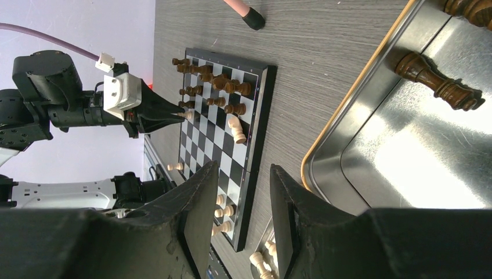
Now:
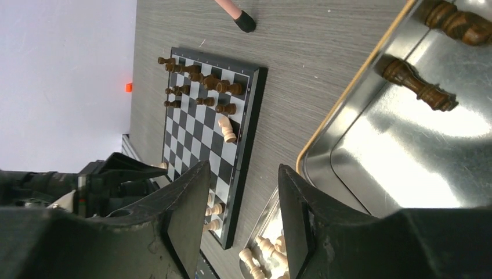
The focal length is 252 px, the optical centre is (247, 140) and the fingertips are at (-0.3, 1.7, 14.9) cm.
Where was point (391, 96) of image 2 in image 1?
[406, 93]
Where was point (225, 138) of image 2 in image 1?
[235, 139]
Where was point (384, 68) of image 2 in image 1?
[397, 63]
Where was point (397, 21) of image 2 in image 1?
[404, 9]
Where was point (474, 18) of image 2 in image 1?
out of view
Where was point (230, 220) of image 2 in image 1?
[241, 222]
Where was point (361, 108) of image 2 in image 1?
[373, 107]
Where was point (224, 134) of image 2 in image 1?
[234, 135]
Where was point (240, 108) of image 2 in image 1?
[249, 109]
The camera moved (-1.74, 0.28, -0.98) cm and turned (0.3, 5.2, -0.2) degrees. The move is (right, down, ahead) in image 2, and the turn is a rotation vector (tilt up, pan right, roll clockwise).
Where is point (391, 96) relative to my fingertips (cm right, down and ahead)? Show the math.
In image 1: (406, 93)
Lens distortion: small
Without the rotation = (406, 93) rotated by (-0.3, -5.2, 0.2) degrees = (376, 97)
Shift in x = 376 − 391 = -15 px
Pixels from centre = 376 − 247 = 129 px
Depth = (focal length × move right − pixels from centre × move ahead) / shift = (252 × (-1.74) − 129 × (-0.98)) / (-15) = (-438.48 − (-126.42)) / (-15) = -312.06 / (-15) = 20.8 cm
Right of the camera = (x − centre x) × depth / focal length = (391 − 247) × 20.8 / 252 = 11.9 cm
Down from the camera = (y − centre y) × depth / focal length = (96 − 140) × 20.8 / 252 = -3.6 cm
From the fingertips = (right, down, depth) − fingertips = (11.9, -3.6, 20.8) − (-0.3, 1.7, 14.9) = (12.2, -5.3, 5.9) cm
Would closing now pinch that exact spot? no
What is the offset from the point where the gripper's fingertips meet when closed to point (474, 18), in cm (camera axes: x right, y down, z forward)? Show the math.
In image 1: out of view, so can't triangulate
Estimated depth ≈ 15.1 cm
Right of the camera = (x − centre x) × depth / focal length = (474 − 247) × 15.1 / 252 = 13.6 cm
Down from the camera = (y − centre y) × depth / focal length = (18 − 140) × 15.1 / 252 = -7.3 cm
From the fingertips = (right, down, depth) − fingertips = (13.6, -7.3, 15.1) − (-0.3, 1.7, 14.9) = (13.9, -9.0, 0.2) cm
Would closing now pinch that exact spot? no
